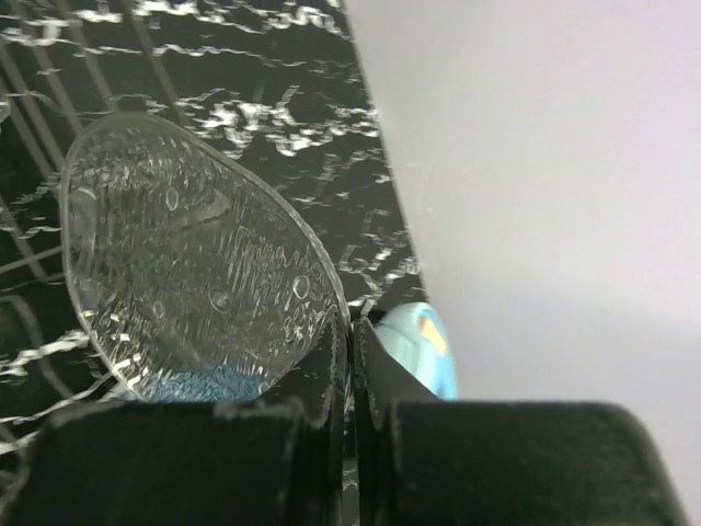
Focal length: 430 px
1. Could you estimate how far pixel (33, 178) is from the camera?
The depth is 270 mm.
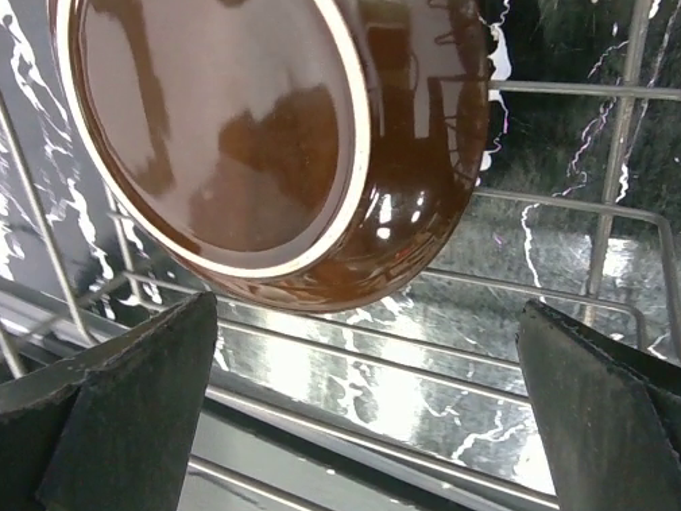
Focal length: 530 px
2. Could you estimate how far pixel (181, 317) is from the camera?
The depth is 128 mm.
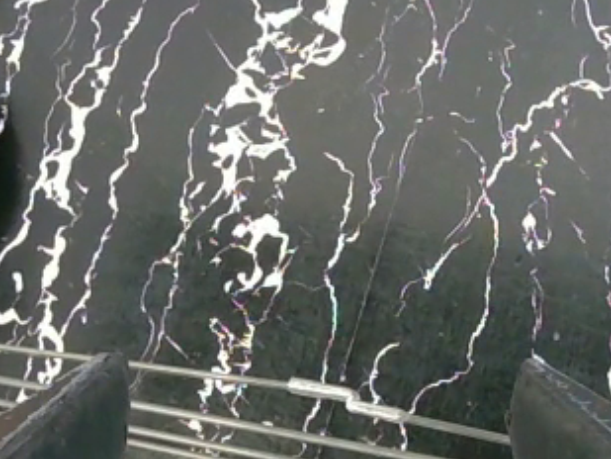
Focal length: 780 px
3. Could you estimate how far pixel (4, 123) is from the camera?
The depth is 471 mm.
